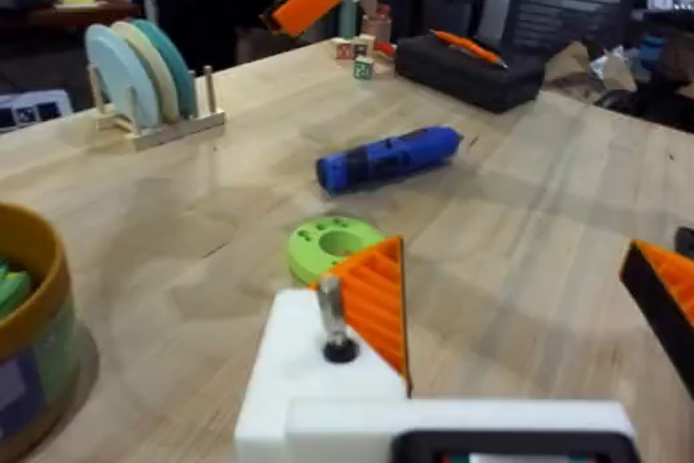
Tell me the width of the blue screwdriver in the real world. Answer: approximately 4.6 centimeters
For this image, determine the depth of the blue screwdriver. Answer: approximately 55.0 centimeters
